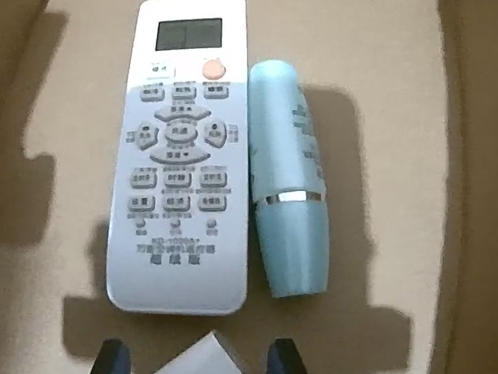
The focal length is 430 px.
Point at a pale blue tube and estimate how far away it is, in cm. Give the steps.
Location: (286, 174)
Edges: (251, 180), (322, 175)
Span in pixels = sqrt((322 - 251)^2 + (180 - 175)^2) = 71 px
True span ≈ 2.4 cm
Distance = focal length * true span / span in pixels = 430 * 2.4 / 71 = 14.5 cm
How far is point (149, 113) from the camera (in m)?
0.153
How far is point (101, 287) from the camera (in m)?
0.165
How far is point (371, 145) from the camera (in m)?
0.161
